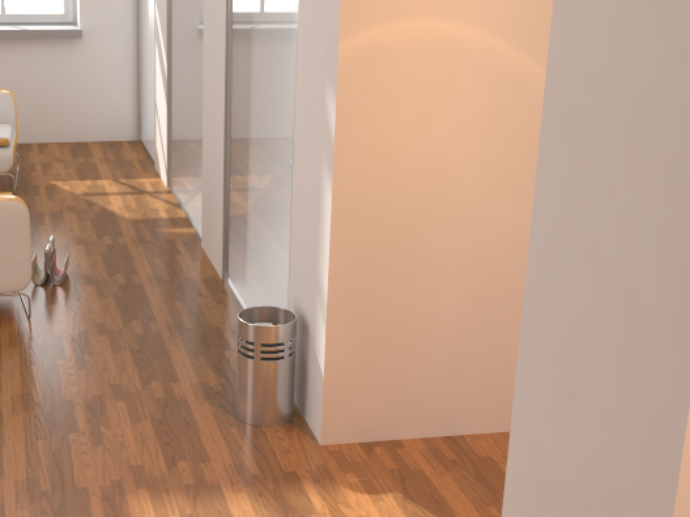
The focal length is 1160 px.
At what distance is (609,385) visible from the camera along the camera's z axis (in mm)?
2468

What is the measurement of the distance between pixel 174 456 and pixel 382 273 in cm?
109

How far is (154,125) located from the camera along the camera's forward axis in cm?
924

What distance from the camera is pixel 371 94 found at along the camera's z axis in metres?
4.32

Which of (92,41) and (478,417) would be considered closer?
(478,417)

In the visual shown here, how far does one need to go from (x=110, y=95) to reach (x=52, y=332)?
483 centimetres

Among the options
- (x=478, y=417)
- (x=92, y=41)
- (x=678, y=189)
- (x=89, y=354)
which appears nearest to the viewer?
(x=678, y=189)

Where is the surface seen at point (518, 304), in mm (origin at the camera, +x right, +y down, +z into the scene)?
(690, 187, 4763)

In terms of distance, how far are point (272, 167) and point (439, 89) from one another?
4.06ft

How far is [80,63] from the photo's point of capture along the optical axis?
10007mm

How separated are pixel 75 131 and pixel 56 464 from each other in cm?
621

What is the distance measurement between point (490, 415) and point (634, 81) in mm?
2743

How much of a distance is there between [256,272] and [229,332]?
1.12 ft

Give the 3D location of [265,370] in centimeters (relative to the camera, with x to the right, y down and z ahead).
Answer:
(-33, 46, 476)

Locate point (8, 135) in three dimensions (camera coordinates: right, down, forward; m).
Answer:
(-2.47, -0.91, 8.31)

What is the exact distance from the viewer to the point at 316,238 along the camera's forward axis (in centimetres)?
462

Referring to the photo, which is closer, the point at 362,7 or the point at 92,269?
the point at 362,7

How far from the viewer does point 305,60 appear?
4684 millimetres

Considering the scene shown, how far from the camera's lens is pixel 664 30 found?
87.6 inches

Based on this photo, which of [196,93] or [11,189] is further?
[11,189]

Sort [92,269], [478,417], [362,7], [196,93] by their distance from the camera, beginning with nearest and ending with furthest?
[362,7] → [478,417] → [92,269] → [196,93]

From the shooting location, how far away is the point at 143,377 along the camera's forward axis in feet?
17.2

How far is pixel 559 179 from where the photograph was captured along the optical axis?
264 cm
